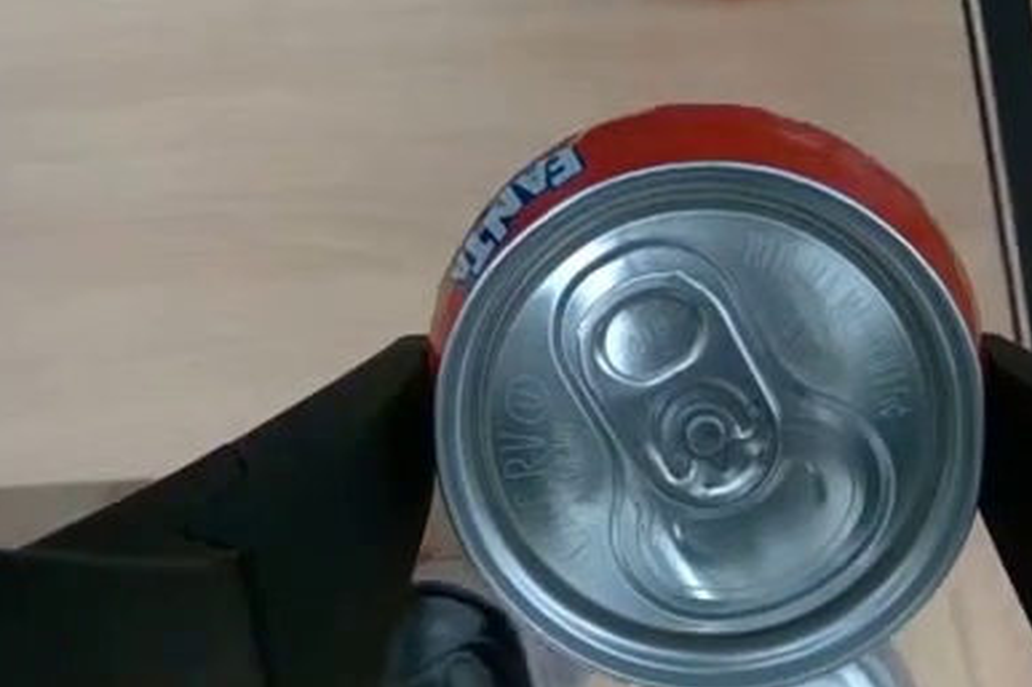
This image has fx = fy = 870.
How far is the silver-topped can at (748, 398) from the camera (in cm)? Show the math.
Physical size ≈ 5.6 cm
Opposite edges: (439, 398), (979, 398)
Size in the image = 979 - 439 = 540 px
Depth = focal length * physical size / size in the image = 870 * 5.6 / 540 = 9.0 cm
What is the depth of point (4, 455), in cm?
22.8
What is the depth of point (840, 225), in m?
0.091
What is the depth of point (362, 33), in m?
0.244
